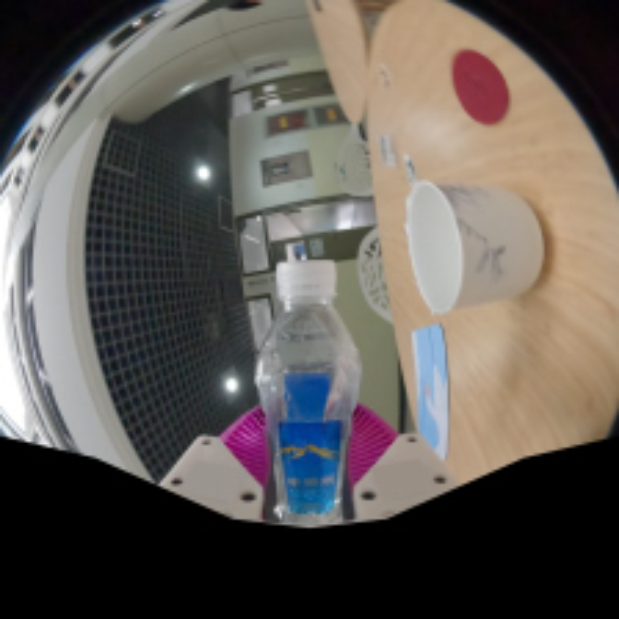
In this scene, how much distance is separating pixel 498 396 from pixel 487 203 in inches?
8.41

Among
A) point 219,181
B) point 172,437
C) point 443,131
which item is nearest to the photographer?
point 443,131

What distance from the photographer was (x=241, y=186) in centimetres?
429.8

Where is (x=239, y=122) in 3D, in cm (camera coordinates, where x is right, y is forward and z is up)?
(-164.8, 417.1, 431.2)

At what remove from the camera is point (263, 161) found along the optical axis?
4.208m

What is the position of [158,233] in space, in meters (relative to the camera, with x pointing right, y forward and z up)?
(-1.578, 2.077, 0.784)

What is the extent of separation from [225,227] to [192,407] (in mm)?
2954

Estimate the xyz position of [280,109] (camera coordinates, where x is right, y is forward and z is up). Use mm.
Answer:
(-673, 4050, 4551)

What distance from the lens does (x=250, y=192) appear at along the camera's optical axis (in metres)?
4.296

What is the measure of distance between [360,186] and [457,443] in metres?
1.662

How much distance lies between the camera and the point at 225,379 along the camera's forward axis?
10.080 ft

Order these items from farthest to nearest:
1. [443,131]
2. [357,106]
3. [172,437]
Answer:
[172,437] > [357,106] > [443,131]

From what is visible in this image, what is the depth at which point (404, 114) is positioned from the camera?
309 millimetres

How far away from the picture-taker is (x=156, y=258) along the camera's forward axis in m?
2.024

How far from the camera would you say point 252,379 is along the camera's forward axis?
4009 mm

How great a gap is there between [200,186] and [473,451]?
3911 millimetres

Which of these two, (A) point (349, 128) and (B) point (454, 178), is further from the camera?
(A) point (349, 128)

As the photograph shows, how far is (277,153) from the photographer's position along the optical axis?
4.166 m

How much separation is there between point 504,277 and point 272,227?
4.631m

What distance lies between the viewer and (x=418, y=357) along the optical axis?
560 millimetres

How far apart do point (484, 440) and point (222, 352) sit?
3314mm

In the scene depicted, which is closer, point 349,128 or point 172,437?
point 172,437

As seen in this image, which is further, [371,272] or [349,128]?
[349,128]
